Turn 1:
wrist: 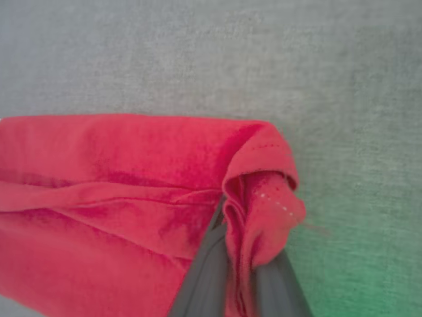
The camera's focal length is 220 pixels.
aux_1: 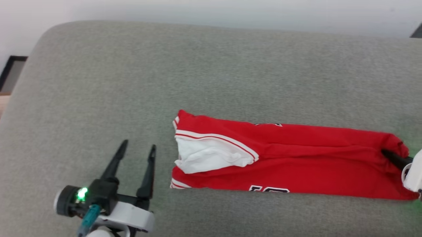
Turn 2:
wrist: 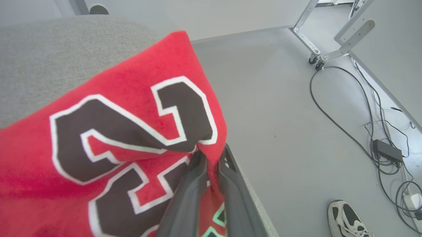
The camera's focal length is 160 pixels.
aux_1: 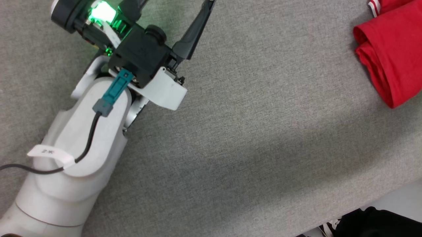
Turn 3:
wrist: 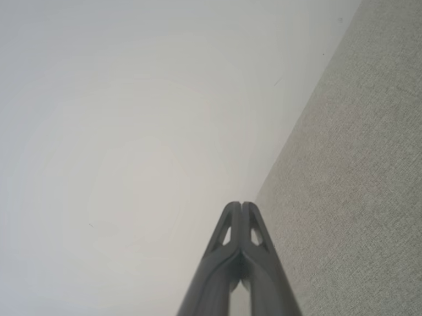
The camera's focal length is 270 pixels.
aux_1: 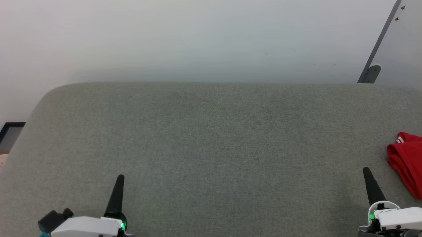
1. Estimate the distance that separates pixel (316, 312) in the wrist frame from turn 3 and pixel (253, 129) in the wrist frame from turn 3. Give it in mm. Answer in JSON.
{"answer_mm": 451}
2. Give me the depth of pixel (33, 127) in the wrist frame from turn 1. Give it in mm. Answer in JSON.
{"answer_mm": 171}
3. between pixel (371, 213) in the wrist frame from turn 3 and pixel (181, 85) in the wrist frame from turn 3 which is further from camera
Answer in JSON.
{"answer": "pixel (181, 85) in the wrist frame from turn 3"}
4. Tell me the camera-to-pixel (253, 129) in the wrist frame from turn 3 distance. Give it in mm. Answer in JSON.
{"answer_mm": 611}
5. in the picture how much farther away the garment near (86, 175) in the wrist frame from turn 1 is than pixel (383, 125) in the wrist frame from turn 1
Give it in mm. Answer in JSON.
{"answer_mm": 58}
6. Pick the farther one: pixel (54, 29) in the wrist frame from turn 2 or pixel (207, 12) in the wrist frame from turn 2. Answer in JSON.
{"answer": "pixel (207, 12) in the wrist frame from turn 2"}
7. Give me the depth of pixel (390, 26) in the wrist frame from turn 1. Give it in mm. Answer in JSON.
{"answer_mm": 93}
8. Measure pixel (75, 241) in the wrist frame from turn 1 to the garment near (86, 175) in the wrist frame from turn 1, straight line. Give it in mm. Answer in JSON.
{"answer_mm": 40}
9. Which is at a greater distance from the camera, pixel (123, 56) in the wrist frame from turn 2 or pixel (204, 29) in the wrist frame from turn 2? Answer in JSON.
{"answer": "pixel (204, 29) in the wrist frame from turn 2"}
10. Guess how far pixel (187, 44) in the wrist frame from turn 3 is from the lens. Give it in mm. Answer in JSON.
{"answer_mm": 555}
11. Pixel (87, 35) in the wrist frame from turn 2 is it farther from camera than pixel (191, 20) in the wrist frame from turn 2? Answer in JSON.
{"answer": false}
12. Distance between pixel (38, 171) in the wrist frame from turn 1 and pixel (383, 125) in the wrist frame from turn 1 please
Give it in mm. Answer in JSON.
{"answer_mm": 205}
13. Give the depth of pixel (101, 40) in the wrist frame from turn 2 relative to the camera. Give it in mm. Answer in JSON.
{"answer_mm": 228}
